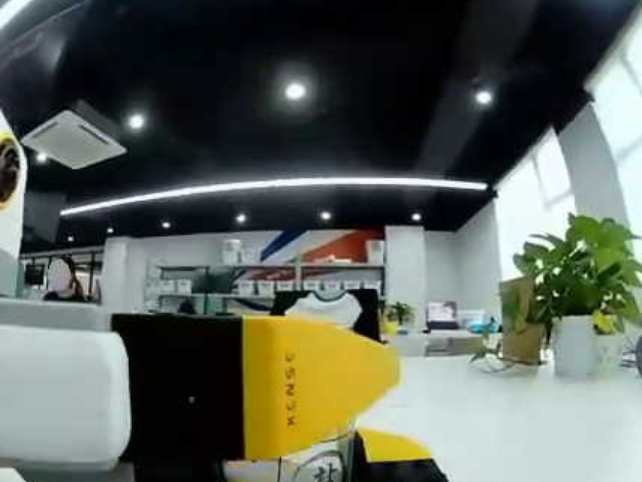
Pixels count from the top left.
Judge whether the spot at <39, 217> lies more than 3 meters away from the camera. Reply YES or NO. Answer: NO
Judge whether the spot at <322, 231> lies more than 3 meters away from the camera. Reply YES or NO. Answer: YES
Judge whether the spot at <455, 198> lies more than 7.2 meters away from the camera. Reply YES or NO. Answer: NO
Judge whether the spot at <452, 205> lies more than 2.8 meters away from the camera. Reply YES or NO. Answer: YES
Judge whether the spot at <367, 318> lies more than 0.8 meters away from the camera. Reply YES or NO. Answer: YES
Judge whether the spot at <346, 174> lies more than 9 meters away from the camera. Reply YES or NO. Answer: NO
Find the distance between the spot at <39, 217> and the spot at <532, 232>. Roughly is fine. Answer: 4.5 meters
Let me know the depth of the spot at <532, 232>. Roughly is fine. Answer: 3.0 meters
